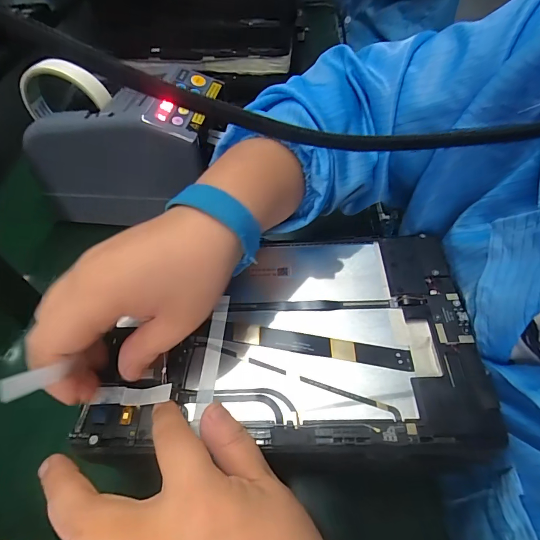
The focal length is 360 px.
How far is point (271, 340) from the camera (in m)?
0.23
